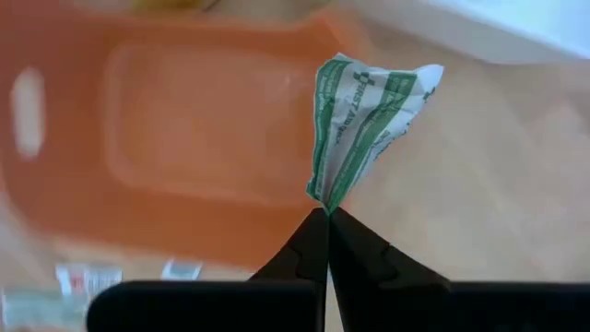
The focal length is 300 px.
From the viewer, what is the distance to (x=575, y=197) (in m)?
0.22

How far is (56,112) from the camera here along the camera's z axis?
0.20m

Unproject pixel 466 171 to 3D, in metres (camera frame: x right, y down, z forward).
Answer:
(0.128, 0.003, 0.223)

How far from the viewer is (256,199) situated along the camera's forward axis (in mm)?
245

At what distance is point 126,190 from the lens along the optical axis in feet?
0.81

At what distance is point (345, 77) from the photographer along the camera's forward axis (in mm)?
111

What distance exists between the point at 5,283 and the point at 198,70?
11.51 inches

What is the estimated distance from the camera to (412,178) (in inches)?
9.00

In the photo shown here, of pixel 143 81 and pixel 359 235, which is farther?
pixel 143 81

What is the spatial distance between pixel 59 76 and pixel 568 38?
32.8 centimetres

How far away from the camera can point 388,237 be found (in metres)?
0.24

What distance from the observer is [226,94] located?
230mm

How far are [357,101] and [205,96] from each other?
0.16 meters

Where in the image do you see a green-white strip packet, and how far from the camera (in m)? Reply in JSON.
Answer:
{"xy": [363, 120], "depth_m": 0.110}

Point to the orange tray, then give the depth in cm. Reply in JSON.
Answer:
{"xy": [184, 138], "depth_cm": 24.1}

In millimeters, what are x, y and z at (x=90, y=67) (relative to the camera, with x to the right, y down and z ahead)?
(-148, -72, 213)

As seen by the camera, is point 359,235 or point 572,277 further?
point 572,277

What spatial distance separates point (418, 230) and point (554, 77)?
14.1 centimetres
